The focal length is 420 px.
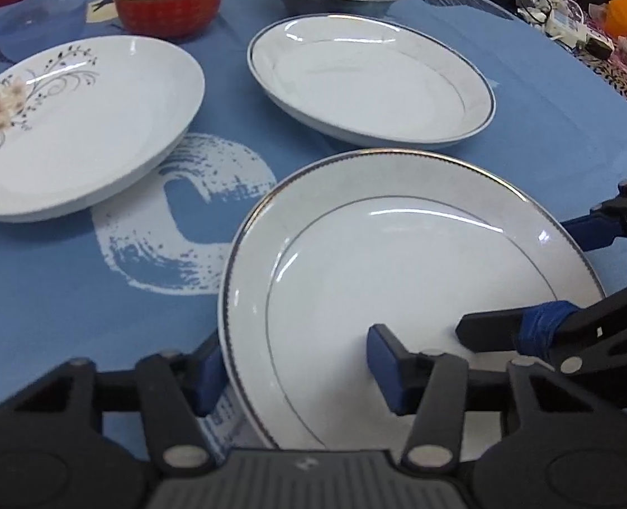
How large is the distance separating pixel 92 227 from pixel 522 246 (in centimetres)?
22.9

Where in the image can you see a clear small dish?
(41, 25)

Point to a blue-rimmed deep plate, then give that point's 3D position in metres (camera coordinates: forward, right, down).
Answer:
(370, 81), at (0.297, 0.044, -0.131)

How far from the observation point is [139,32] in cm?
29.9

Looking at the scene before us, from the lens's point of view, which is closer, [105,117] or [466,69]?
[105,117]

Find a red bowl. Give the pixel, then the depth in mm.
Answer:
(169, 0), 270 mm

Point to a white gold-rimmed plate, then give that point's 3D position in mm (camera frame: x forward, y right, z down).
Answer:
[409, 282], at (193, 45, 13)

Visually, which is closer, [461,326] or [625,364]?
[625,364]

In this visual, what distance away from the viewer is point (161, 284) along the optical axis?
18.4 cm

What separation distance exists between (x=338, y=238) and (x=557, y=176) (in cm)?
19.7

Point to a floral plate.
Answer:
(74, 125)

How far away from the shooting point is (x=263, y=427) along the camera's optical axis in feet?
0.400

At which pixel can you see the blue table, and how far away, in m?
(18, 282), 0.171 m

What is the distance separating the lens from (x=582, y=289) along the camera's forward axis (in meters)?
0.180

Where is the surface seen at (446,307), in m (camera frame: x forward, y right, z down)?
(0.187, 0.062, 0.025)

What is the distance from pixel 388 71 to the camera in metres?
0.308

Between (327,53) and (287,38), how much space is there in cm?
3.4

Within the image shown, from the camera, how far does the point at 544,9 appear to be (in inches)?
30.77

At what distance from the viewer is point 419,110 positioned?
283 millimetres

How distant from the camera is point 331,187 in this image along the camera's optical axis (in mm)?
200

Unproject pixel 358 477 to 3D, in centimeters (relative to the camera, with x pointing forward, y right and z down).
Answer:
(5.7, 0.7, 3.4)

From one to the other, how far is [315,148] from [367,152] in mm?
54

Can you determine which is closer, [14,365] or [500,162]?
[14,365]
